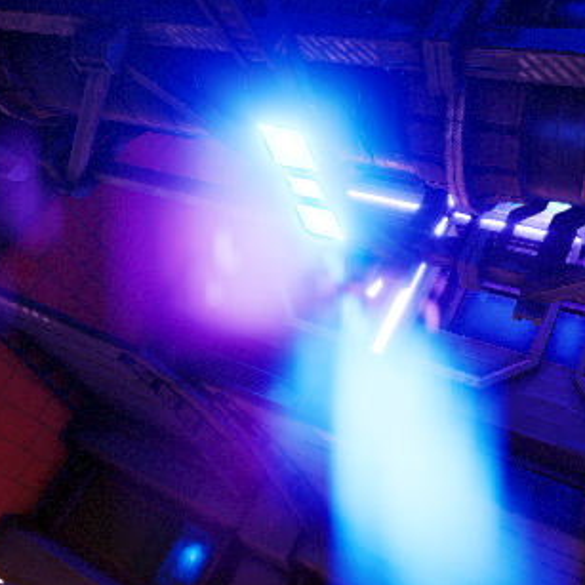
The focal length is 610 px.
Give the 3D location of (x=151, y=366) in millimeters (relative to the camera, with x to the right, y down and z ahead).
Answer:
(-1516, 808, 6864)

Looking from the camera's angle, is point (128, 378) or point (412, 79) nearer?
point (412, 79)

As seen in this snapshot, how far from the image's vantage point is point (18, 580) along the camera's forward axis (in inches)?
408

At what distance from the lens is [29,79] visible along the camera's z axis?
240 inches

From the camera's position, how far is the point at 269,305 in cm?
1190

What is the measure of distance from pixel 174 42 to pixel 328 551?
7.38 meters

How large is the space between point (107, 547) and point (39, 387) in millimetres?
3025

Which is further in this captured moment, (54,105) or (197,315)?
(197,315)

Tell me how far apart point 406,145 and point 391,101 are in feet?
1.05

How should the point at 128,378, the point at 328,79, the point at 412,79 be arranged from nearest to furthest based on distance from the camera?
the point at 412,79, the point at 328,79, the point at 128,378

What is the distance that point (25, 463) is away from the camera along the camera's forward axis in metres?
11.1

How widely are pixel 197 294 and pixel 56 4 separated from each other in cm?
817

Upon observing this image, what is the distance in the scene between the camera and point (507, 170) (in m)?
3.75

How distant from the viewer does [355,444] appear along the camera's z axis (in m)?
5.12

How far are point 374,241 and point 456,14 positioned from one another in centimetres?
194

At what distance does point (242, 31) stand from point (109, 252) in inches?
389

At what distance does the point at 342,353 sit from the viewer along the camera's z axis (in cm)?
1063

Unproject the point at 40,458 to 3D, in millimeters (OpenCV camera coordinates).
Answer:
(-4447, 2958, 11384)

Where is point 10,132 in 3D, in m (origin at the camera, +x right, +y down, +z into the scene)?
(-4.77, -2.76, 10.87)

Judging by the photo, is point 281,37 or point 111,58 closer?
point 281,37

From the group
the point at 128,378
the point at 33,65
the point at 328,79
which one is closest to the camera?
the point at 328,79

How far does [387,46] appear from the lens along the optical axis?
3.34 meters

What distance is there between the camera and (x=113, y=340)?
271 inches
